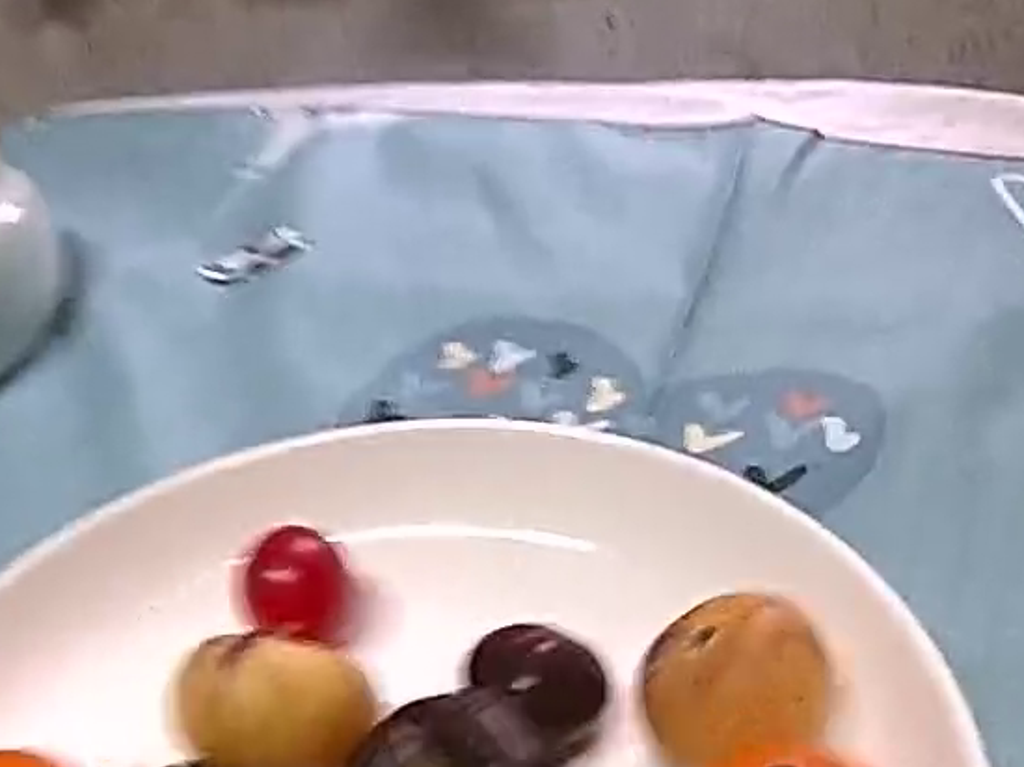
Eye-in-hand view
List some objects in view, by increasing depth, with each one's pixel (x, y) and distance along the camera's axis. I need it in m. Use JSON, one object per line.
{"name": "dark purple fruit", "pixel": [555, 680], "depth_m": 0.244}
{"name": "red cherry tomato", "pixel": [295, 581], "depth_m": 0.275}

